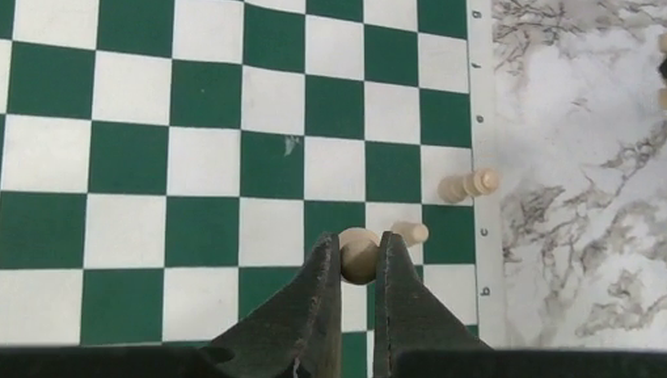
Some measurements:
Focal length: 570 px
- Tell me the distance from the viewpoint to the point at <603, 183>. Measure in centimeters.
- 39.5 centimeters.
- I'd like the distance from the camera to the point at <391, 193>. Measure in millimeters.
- 343 millimeters.
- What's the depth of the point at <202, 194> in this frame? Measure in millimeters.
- 310 millimeters.
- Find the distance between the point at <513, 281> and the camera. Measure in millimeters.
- 363 millimeters.
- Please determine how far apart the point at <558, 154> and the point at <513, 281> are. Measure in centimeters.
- 9.7 centimeters.
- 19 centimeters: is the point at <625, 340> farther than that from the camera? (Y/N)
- Y.
